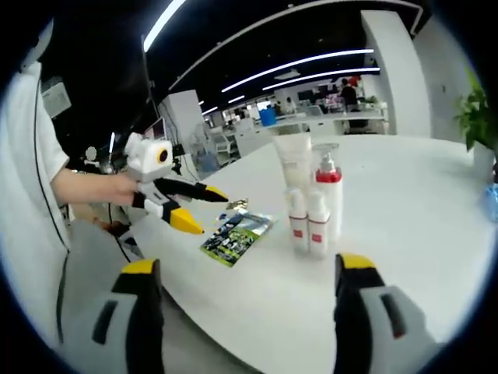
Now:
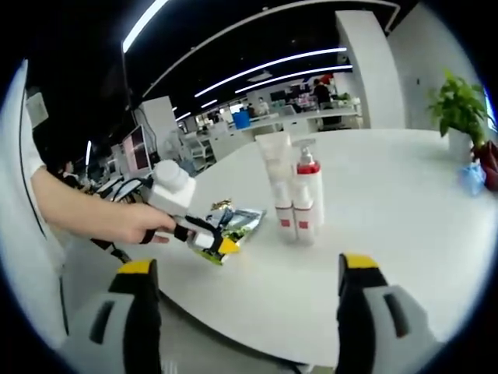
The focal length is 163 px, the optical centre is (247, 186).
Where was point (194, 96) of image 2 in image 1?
[221, 91]
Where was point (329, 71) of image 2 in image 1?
[356, 72]
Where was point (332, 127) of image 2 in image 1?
[358, 131]
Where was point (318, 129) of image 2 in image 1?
[344, 132]
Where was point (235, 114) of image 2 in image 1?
[262, 111]
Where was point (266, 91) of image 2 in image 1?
[294, 90]
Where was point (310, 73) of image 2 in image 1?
[338, 74]
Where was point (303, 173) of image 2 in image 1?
[323, 181]
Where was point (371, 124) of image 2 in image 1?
[397, 130]
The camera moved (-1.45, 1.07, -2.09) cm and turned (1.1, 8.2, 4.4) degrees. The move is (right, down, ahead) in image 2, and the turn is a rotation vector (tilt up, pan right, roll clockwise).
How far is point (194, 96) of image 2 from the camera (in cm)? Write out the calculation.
Same point in image 1: (221, 91)
Lens distortion: too large to triangulate
Estimated depth: about 482.9 cm
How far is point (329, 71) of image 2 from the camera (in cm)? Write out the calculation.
Same point in image 1: (356, 72)
Lens distortion: too large to triangulate
Estimated depth: about 410.5 cm
